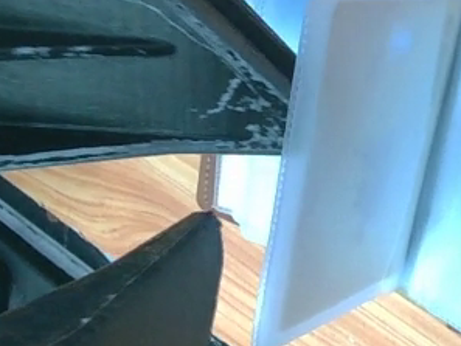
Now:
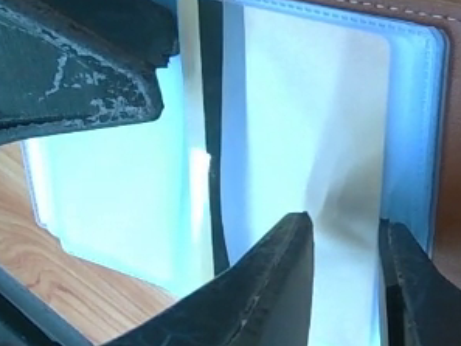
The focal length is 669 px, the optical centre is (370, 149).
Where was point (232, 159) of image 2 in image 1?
out of view
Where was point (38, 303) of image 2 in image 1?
hidden
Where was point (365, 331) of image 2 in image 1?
out of view
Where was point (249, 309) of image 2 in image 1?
on the gripper
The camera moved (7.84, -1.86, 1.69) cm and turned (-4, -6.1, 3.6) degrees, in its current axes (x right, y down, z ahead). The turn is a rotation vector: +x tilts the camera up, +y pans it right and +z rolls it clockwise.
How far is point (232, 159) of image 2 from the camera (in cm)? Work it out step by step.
In image 1: out of view, so can't triangulate
Depth by eye ≈ 16.2 cm
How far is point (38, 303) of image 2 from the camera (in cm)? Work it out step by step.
In image 1: hidden, so can't triangulate
Depth by eye ≈ 29.0 cm
